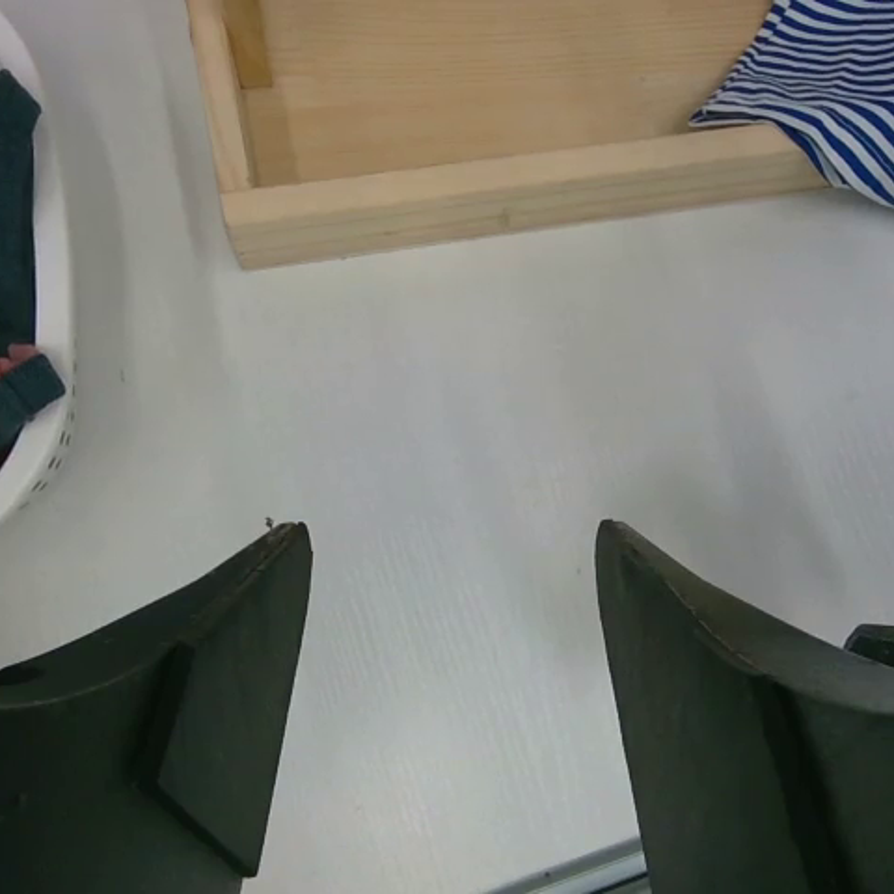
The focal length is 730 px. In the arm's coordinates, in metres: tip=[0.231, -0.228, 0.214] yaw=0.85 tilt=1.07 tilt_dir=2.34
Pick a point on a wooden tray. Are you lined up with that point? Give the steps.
Wooden tray: at (380, 125)
Spot straight below the gripper: (391, 567)
Offset right in the image ≈ -0.010 m
Offset up in the image ≈ 0.224 m
Image right, in the arm's axes = (cos(yaw), sin(yaw)) = (cos(0.85), sin(0.85)) = (0.660, 0.751)
Image up, in the arm's axes = (-sin(yaw), cos(yaw)) = (-0.751, 0.660)
Move = offset right × image right + offset up × image up = -0.010 × (0.660, 0.751) + 0.224 × (-0.751, 0.660) = (-0.175, 0.140) m
Target = tip + move = (0.231, -0.228) + (-0.175, 0.140) = (0.056, -0.088) m
Distance to move = √((-0.175)² + 0.140²) = 0.224 m
Lined up (within 0.02 m)? 0.224 ≥ 0.02, so no
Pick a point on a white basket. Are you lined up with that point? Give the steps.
White basket: at (36, 457)
Spot straight below the gripper: (391, 567)
Offset right in the image ≈ -0.130 m
Offset up in the image ≈ 0.034 m
Image right, in the arm's axes = (cos(yaw), sin(yaw)) = (cos(0.85), sin(0.85)) = (0.660, 0.751)
Image up, in the arm's axes = (-sin(yaw), cos(yaw)) = (-0.751, 0.660)
Move = offset right × image right + offset up × image up = -0.130 × (0.660, 0.751) + 0.034 × (-0.751, 0.660) = (-0.111, -0.075) m
Target = tip + move = (0.231, -0.228) + (-0.111, -0.075) = (0.120, -0.303) m
Distance to move = √((-0.111)² + (-0.075)²) = 0.134 m
Lined up (within 0.02 m)? 0.134 ≥ 0.02, so no
